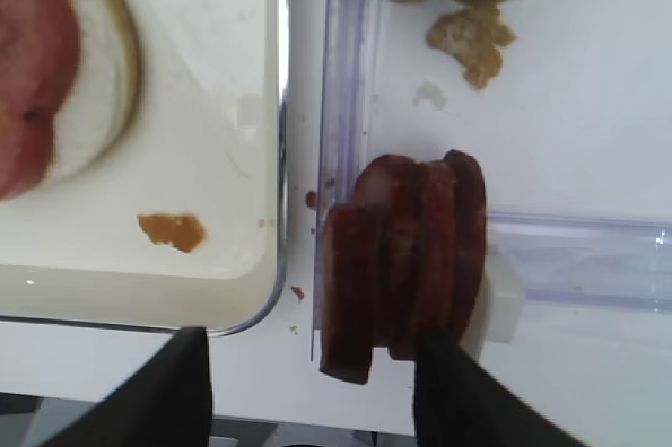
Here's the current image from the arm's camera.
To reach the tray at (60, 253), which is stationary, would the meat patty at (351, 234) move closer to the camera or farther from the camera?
farther
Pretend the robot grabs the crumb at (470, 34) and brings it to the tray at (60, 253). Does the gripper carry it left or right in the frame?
left
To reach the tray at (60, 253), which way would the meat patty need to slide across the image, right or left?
left
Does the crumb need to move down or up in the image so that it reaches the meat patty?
down
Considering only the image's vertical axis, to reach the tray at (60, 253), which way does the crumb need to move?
down
